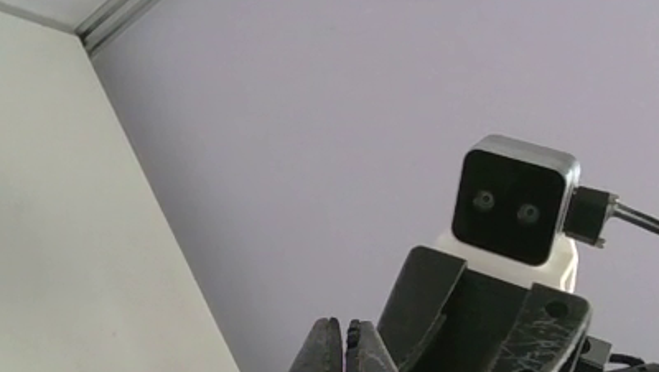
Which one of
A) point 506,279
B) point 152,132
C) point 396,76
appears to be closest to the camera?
point 506,279

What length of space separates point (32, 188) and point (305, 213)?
0.309 metres

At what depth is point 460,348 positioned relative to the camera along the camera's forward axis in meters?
0.238

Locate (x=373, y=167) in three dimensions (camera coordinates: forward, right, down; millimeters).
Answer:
(835, 52, -20)

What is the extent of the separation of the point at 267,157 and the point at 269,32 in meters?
0.153

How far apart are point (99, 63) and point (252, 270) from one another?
359mm

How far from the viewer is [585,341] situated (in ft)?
0.805

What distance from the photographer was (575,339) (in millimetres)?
228

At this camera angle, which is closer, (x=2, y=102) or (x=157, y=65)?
(x=2, y=102)

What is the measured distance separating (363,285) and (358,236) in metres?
0.059

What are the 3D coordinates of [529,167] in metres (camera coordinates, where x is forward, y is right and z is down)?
(0.264, 0.075, -0.007)

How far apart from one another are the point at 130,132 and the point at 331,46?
0.979 feet

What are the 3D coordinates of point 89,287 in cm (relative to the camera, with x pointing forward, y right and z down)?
(68.8, -23.2, 10.0)

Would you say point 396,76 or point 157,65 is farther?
point 157,65

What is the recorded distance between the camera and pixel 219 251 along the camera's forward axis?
0.904 metres

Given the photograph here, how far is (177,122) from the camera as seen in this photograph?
93.7 centimetres

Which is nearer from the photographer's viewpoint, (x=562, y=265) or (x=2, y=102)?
(x=562, y=265)

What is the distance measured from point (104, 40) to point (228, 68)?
19.3 centimetres

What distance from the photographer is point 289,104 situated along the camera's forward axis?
88.0cm

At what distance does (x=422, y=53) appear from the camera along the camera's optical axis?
32.31 inches

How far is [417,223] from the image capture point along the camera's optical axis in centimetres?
81.2

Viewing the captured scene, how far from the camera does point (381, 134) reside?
83.4 cm

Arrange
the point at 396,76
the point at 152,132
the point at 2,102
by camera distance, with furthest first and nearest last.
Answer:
the point at 152,132 → the point at 396,76 → the point at 2,102
